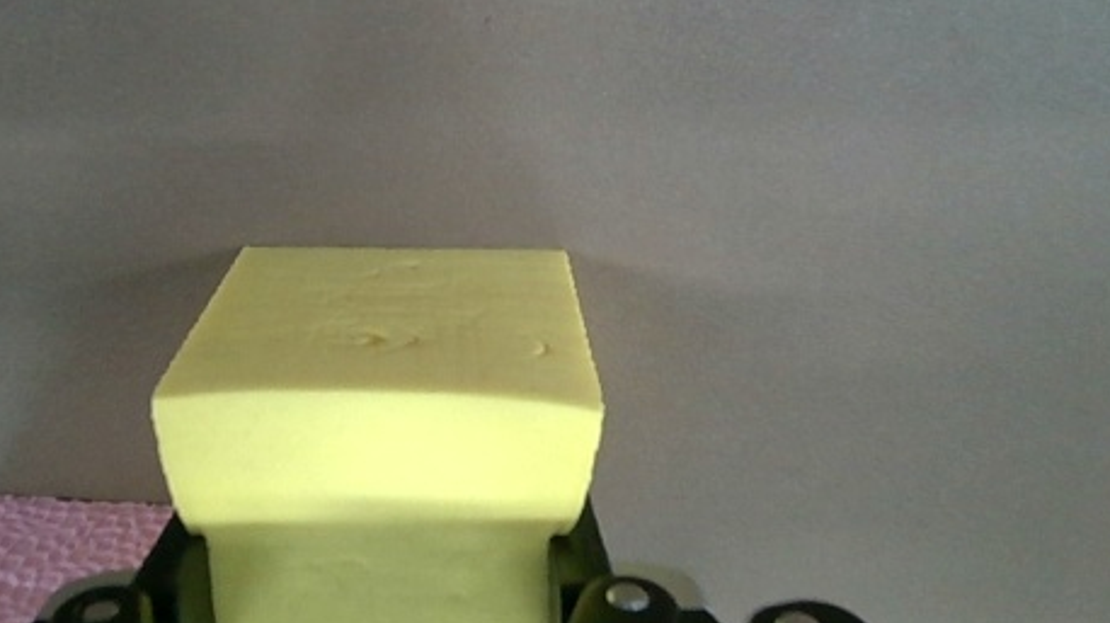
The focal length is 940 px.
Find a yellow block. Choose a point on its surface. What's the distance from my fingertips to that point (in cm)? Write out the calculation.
Where the fingertips would meet: pixel (387, 515), depth ≈ 16.4 cm
Yellow block: pixel (376, 418), depth ≈ 12.7 cm
Ahead = object depth - fingertip depth = 12.7 - 16.4 = -3.7 cm
Right of the fingertips ≈ 0.1 cm
Down from the fingertips ≈ -2.7 cm
Straight-line distance = sqrt(ahead^2 + right^2 + down^2) = sqrt((-3.7)^2 + 0.1^2 + (-2.7)^2) = 4.6 cm
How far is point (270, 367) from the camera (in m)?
0.13
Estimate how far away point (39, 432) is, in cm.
19.3
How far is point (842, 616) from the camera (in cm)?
10.8
